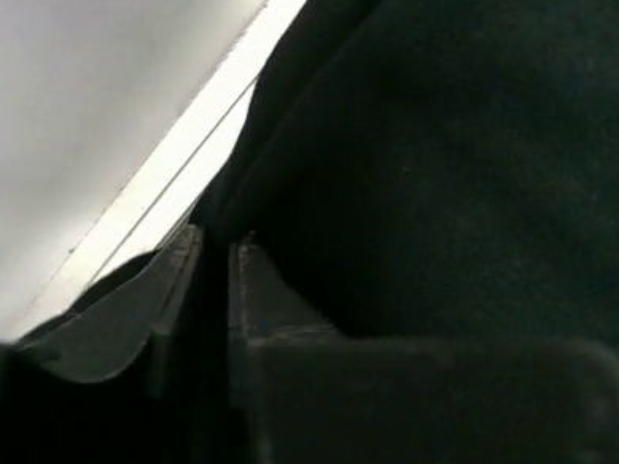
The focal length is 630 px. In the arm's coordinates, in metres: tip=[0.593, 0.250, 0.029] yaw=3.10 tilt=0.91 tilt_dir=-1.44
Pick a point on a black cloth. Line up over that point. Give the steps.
Black cloth: pixel (502, 135)
Going straight down, the gripper lands at: (221, 241)
Gap right in the image ≈ 0.065 m
Gap up in the image ≈ 0.025 m
Image right, in the arm's axes = (cos(yaw), sin(yaw)) = (cos(3.10), sin(3.10)) = (-0.999, 0.042)
Image up, in the arm's axes = (-sin(yaw), cos(yaw)) = (-0.042, -0.999)
Move = gap right · image right + gap up · image up = 0.065 · (-0.999, 0.042) + 0.025 · (-0.042, -0.999) = (-0.066, -0.022) m
Target = tip + move = (0.593, 0.250) + (-0.066, -0.022) = (0.527, 0.228) m
Distance to move = √((-0.066)² + (-0.022)²) = 0.070 m
Already lined up (within 0.02 m)? 0.070 ≥ 0.02, so no
